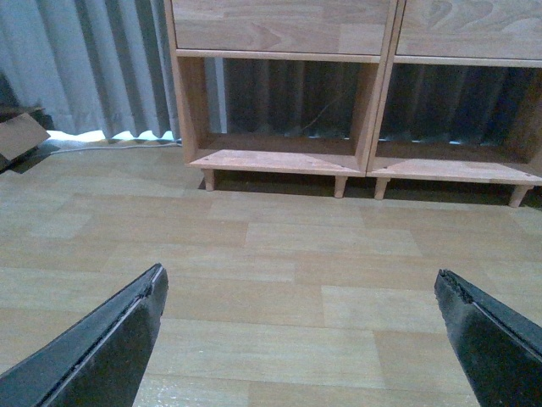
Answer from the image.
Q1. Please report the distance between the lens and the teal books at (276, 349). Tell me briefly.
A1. The camera can't see the teal books from here.

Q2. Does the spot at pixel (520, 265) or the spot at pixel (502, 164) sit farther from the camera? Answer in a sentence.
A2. Ranking the spot at pixel (520, 265) and the spot at pixel (502, 164) by depth, the farther comes out as the spot at pixel (502, 164).

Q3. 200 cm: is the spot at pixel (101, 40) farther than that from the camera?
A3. no

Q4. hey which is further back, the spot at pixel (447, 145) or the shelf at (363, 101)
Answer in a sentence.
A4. Of the spot at pixel (447, 145) and the shelf at (363, 101), the one sitting further away is the spot at pixel (447, 145).

